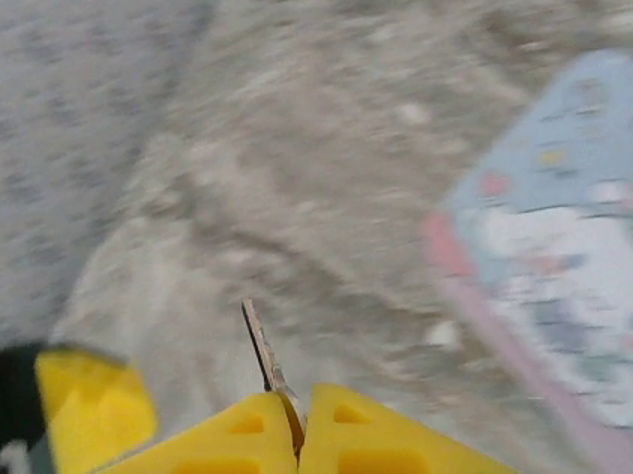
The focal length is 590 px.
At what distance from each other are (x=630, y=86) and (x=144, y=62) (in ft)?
2.370

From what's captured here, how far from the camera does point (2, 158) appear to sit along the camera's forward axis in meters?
0.717

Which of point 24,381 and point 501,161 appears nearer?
point 24,381

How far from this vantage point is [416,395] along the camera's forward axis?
345 millimetres

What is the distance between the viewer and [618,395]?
20.6 cm

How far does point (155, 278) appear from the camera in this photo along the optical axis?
599 mm

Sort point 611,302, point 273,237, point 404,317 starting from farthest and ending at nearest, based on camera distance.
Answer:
point 273,237 → point 404,317 → point 611,302

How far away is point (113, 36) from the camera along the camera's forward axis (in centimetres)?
79.3

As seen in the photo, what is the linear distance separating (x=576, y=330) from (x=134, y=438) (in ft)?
0.584

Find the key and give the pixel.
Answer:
[264, 365]

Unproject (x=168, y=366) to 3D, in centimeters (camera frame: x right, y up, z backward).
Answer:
(-13.0, -11.4, -51.7)

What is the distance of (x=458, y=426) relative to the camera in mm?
320

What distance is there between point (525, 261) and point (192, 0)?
77.4cm

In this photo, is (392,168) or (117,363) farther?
(392,168)

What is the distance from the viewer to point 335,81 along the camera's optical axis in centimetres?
53.4

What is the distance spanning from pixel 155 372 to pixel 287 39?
0.371m

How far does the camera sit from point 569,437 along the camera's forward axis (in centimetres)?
28.2

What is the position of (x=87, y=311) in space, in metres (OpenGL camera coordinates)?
(-0.265, -0.086, -0.670)
